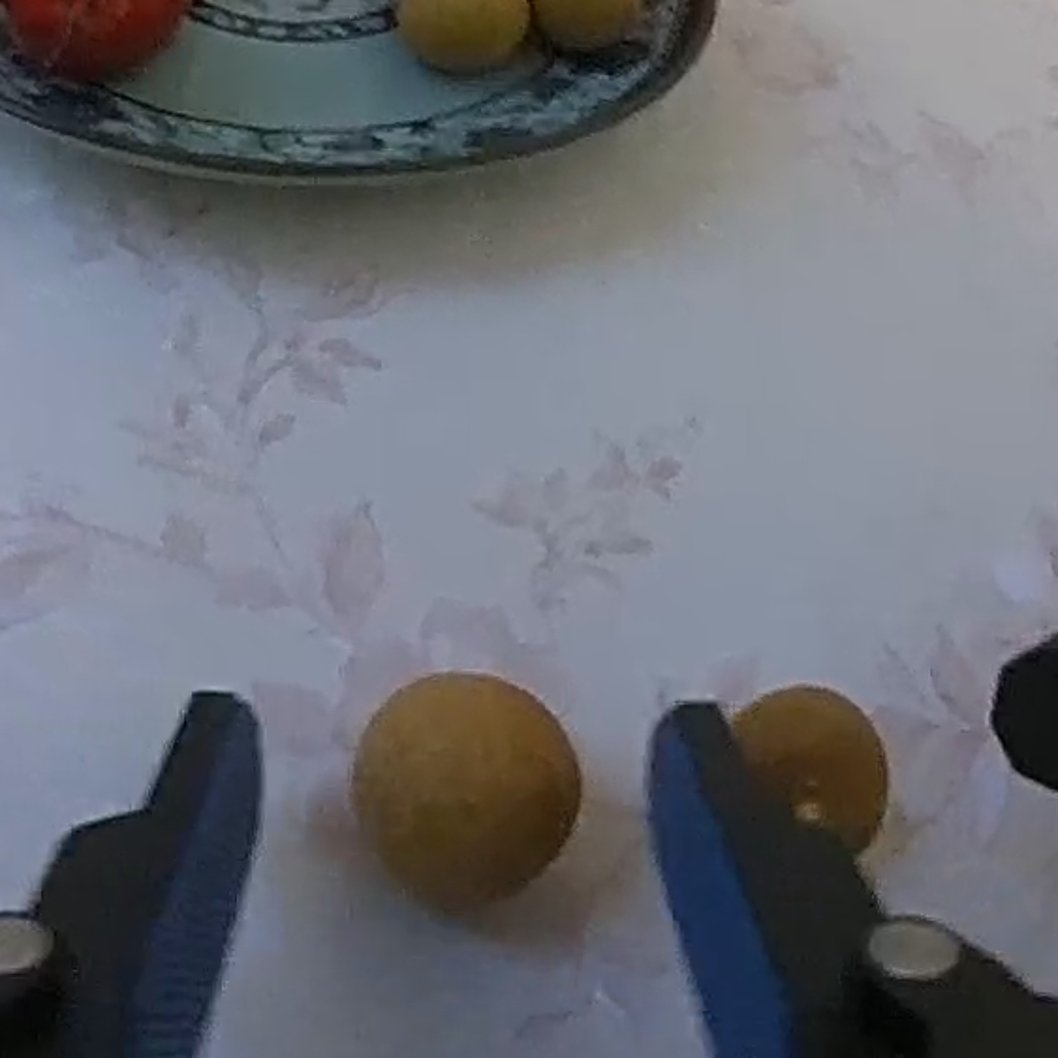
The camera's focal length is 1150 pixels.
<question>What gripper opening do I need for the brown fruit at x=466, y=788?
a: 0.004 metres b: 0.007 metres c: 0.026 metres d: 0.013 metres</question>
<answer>c</answer>
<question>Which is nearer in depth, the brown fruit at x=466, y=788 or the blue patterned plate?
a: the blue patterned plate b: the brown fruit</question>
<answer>b</answer>
